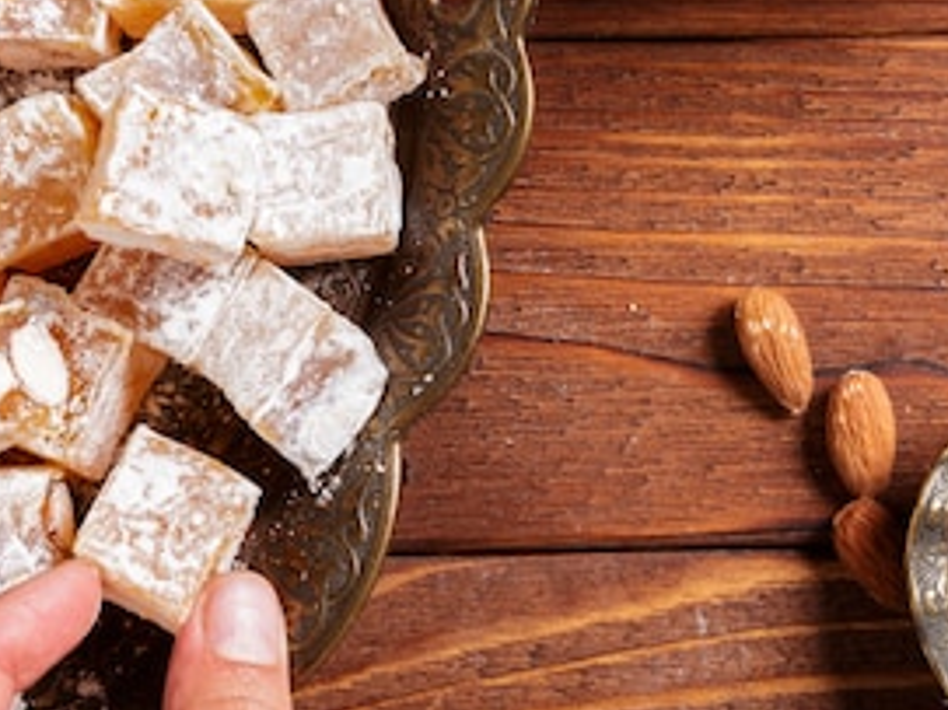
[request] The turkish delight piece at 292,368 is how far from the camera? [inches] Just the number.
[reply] 19.5
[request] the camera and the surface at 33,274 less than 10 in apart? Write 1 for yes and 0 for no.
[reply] 0
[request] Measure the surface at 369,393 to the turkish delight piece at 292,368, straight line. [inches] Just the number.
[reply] 0.5
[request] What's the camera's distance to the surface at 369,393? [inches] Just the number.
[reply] 19.6
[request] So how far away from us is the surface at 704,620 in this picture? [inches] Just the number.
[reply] 21.0
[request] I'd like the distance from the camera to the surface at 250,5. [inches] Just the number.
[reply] 20.3
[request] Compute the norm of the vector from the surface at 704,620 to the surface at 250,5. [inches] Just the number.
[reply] 5.2
